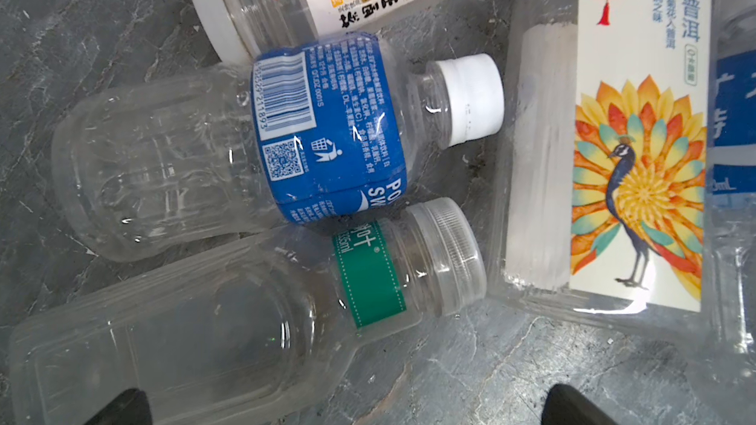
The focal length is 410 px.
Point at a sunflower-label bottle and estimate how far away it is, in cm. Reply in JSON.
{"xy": [599, 216], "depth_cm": 12.0}
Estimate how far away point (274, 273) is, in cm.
13.7
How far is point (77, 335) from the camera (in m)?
0.132
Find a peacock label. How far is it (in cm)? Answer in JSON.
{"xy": [644, 2], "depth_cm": 13.0}
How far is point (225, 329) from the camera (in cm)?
13.1
